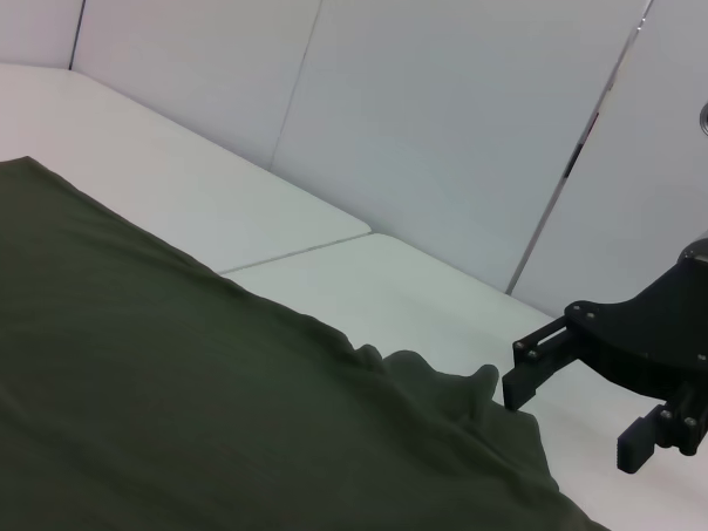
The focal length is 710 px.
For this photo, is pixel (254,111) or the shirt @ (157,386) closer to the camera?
That's the shirt @ (157,386).
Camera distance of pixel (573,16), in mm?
Estimated at 813 millimeters.
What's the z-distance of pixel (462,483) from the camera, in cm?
47.6 centimeters.
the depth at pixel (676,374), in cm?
That's 36.9 centimeters.
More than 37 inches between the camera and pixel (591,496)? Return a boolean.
False
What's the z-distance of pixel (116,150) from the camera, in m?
0.859 meters.
